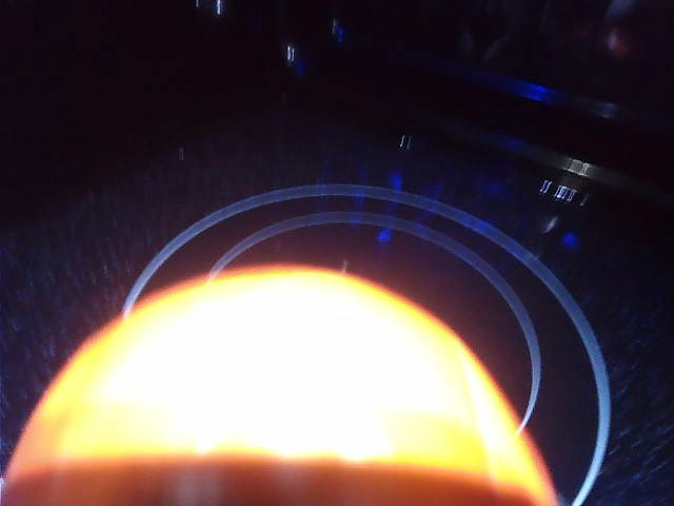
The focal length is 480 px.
depth reading for the surface at (334, 49) (millimeters): 317
depth at the surface at (614, 167) (millimeters): 246
Euclidean the surface at (334, 49)–the surface at (614, 167) (millimeters): 184
